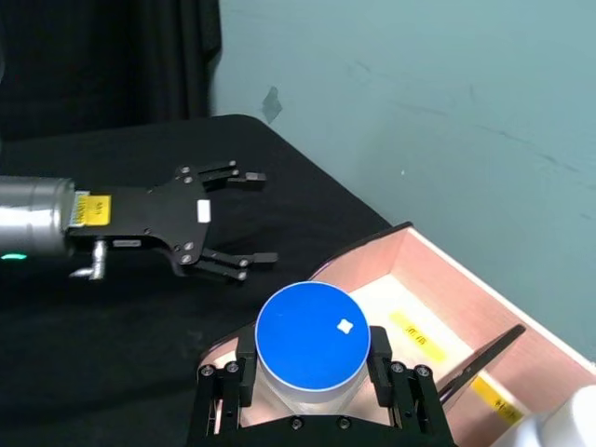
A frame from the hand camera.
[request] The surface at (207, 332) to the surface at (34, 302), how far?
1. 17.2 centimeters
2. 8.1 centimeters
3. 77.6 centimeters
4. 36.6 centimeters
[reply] 1
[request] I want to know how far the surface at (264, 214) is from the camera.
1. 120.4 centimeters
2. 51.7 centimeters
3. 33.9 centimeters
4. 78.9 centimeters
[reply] 2
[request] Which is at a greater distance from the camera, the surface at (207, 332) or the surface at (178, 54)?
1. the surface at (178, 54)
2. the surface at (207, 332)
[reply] 1
